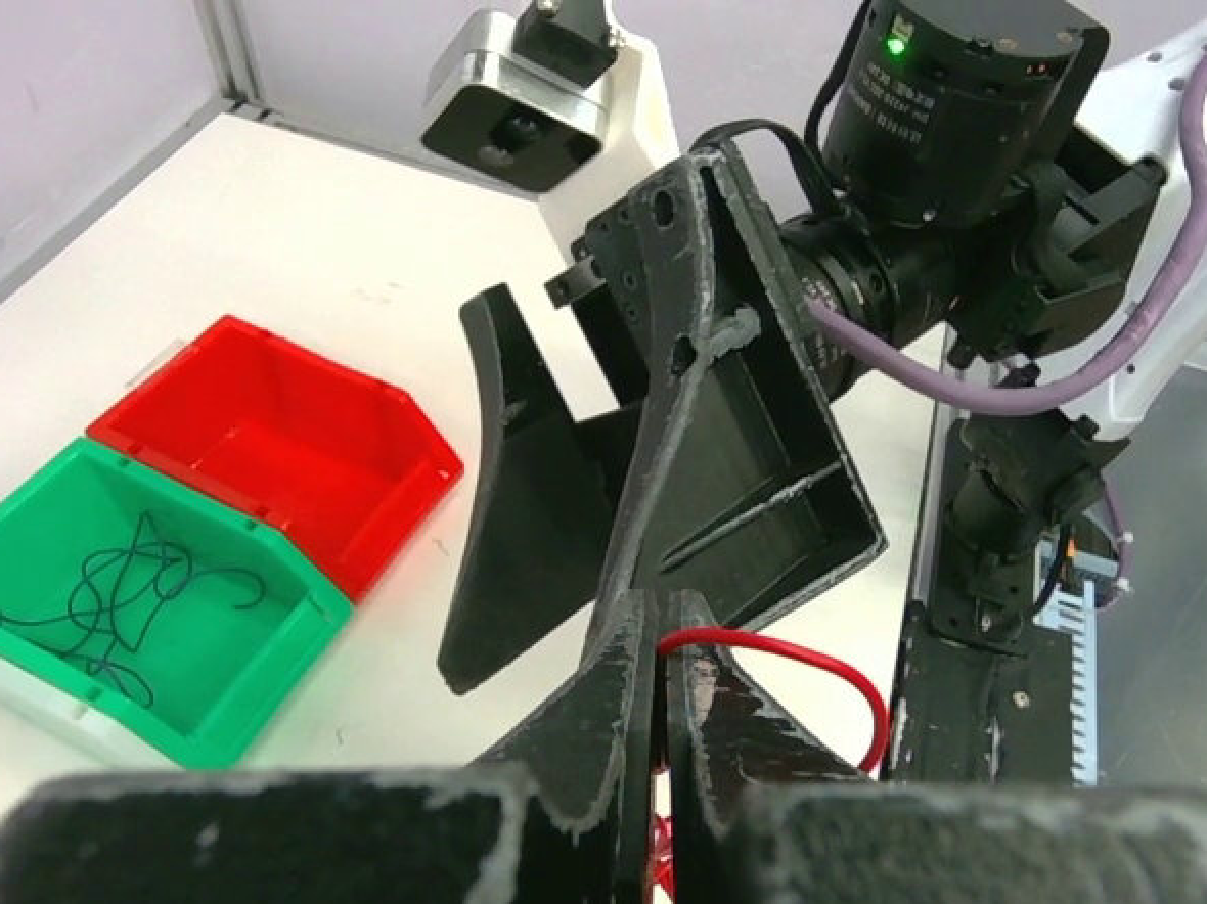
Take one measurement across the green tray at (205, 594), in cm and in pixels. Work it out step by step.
Actual size: about 12.1 cm
Opposite edges: (69, 694), (189, 490)
Size in pixels = sqrt((189 - 69)^2 + (694 - 490)^2) = 237 px
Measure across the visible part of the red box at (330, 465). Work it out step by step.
Actual size: about 18.3 cm
Opposite edges: (166, 364), (420, 521)
Size in pixels = sqrt((420 - 166)^2 + (521 - 364)^2) = 299 px
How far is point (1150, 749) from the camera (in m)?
0.563
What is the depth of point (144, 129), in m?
0.787
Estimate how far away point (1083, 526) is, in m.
0.660
